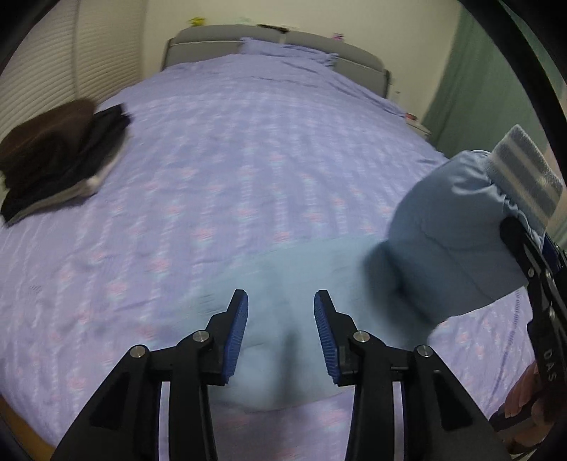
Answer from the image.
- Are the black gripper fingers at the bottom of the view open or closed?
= Open
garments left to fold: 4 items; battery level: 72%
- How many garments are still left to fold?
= 4 items
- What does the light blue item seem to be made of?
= Fabric
- The bed at 220,149 or the spot at 340,78: which one is farther away from the camera?
= spot at 340,78
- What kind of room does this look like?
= A bedroom
- I want to know how far the spot at 266,82 is from the camera. (Unit: inches) Just the number.
= 33.7
- Please tell me the depth of the light blue pants at 284,319 as seen from the camera. (Unit: inches) Just the number.
= 8.3
